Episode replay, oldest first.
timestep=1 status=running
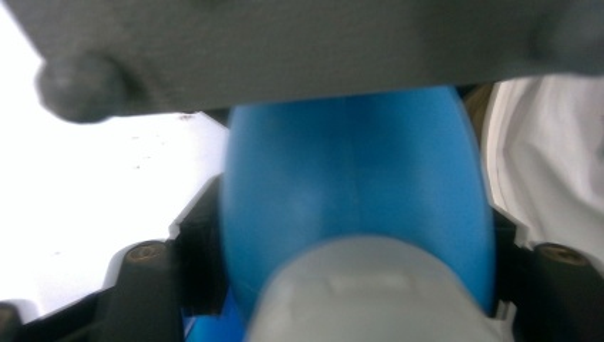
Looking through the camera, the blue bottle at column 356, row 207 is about 6.6 cm away.
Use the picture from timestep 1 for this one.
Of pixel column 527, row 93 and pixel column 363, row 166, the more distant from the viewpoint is pixel column 527, row 93.
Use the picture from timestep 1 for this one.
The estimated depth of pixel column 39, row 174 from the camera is 33.3 cm.
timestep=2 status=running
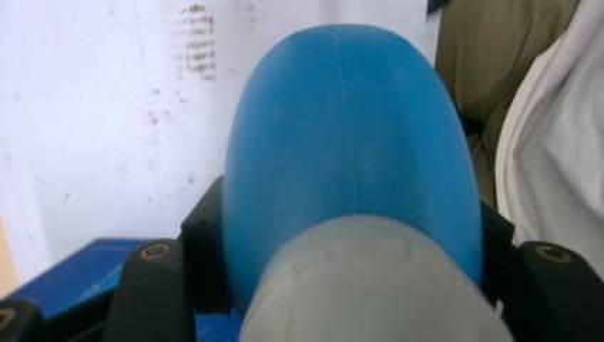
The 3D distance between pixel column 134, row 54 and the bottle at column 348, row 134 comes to 32.8 cm.
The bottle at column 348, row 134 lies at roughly 7.3 cm from the camera.
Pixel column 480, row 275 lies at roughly 7.6 cm from the camera.
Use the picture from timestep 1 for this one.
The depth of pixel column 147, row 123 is 31.9 cm.
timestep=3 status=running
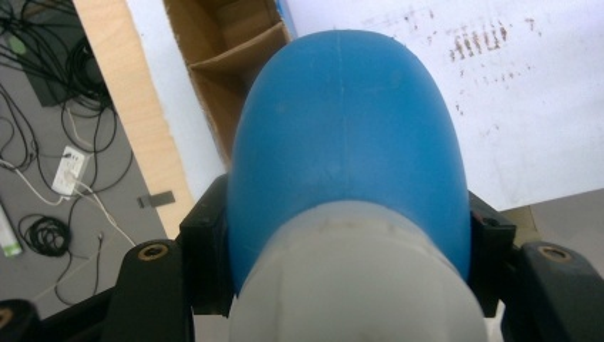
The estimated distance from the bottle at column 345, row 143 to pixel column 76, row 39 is 138.7 cm.
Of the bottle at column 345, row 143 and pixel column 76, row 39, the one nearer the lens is the bottle at column 345, row 143.
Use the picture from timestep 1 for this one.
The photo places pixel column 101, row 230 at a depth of 34.9 cm.
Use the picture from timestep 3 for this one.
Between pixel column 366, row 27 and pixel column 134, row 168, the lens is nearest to pixel column 366, row 27.
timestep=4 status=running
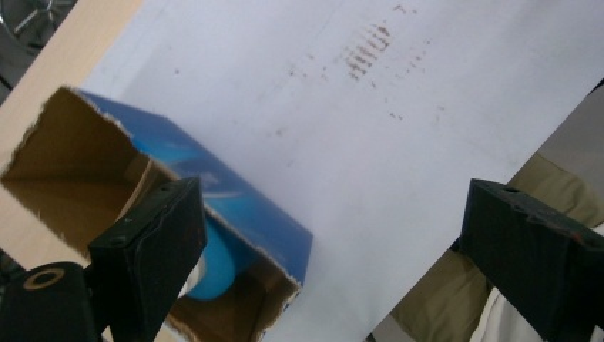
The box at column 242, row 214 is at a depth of 27.6 cm.
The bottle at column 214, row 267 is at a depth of 23.0 cm.
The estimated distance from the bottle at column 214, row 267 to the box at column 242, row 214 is 5.8 cm.
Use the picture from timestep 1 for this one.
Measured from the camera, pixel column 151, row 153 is 32.6 cm away.
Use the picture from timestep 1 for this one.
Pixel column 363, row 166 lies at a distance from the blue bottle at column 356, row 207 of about 0.9 cm.
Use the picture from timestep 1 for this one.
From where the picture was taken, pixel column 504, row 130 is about 36.9 cm away.
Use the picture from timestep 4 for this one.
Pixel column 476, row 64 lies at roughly 37.4 cm from the camera.
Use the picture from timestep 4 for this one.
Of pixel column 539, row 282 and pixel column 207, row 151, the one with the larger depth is pixel column 207, row 151.
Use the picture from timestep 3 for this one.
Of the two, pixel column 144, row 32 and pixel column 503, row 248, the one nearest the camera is pixel column 503, row 248.
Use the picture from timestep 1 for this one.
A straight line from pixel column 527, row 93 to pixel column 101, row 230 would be 51.0 cm long.
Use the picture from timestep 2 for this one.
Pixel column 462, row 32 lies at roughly 39.7 cm from the camera.
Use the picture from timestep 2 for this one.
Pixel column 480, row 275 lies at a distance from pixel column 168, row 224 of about 36.0 cm.
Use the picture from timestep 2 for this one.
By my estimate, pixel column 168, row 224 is 37.0 cm from the camera.
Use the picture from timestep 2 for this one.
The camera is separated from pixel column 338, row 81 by 7.9 cm.
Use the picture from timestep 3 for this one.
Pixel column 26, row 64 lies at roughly 113.6 cm from the camera.
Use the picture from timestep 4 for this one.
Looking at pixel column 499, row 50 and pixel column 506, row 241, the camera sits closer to pixel column 506, row 241.
